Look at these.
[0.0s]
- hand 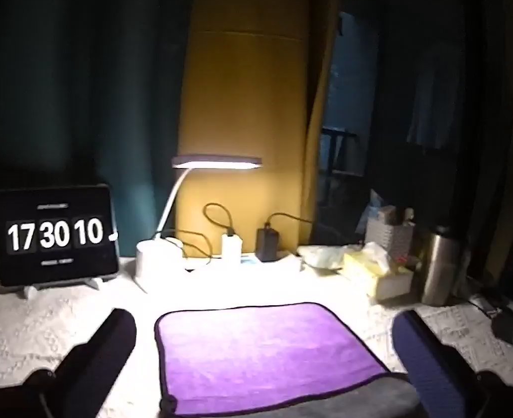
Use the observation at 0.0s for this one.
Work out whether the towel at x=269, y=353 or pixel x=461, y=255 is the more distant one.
pixel x=461, y=255
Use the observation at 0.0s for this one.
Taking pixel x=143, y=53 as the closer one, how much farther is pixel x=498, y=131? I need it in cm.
49.2 centimetres
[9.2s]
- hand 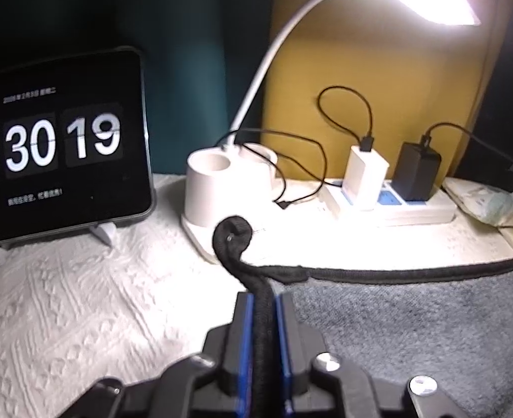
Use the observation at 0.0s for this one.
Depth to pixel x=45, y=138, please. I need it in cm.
50.1 centimetres
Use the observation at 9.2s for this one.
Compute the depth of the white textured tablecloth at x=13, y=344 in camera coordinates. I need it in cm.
16.4 centimetres
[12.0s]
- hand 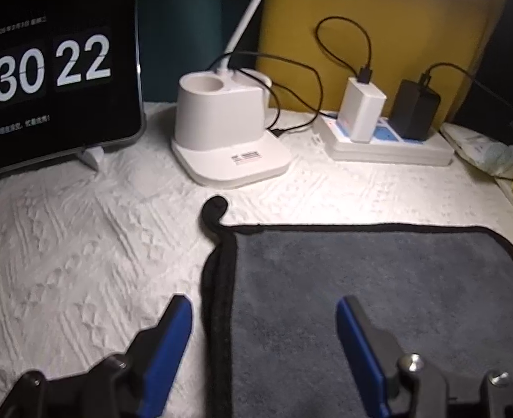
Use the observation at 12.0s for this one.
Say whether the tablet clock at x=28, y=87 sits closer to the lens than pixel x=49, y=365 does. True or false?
false
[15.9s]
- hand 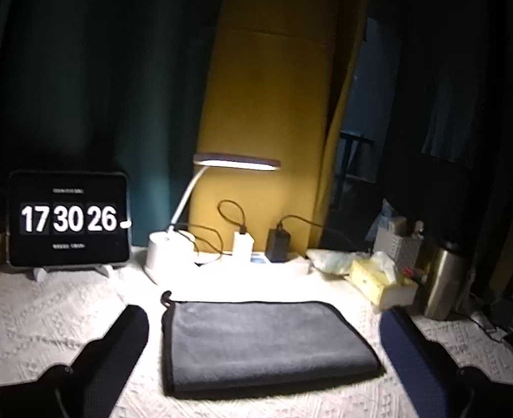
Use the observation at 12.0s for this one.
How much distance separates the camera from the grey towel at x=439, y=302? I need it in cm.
19.4 centimetres
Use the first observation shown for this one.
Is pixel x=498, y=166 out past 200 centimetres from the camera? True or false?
false
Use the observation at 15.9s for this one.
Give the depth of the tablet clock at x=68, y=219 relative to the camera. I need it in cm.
50.1 centimetres
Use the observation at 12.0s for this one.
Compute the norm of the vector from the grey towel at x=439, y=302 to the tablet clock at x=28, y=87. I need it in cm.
40.3 centimetres
